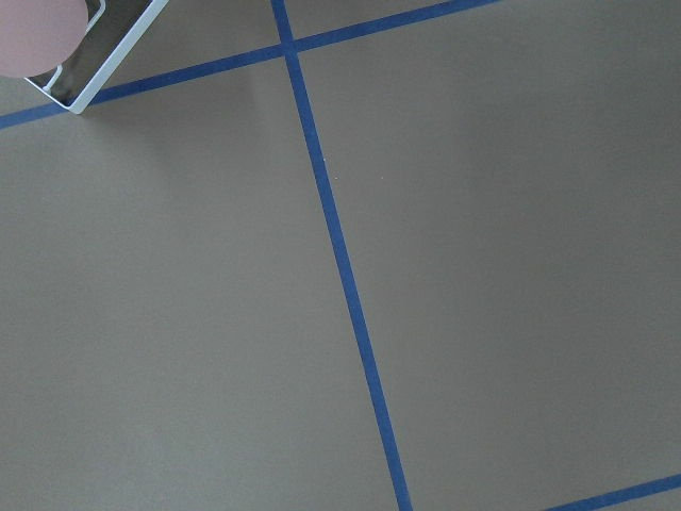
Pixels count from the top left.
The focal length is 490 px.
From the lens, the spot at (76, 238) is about 38 centimeters away.
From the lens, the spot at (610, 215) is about 39 centimeters away.
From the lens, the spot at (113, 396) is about 38 centimeters away.
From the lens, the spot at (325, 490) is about 38 centimeters away.
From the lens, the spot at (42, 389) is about 38 centimeters away.
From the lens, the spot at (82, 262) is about 38 centimeters away.
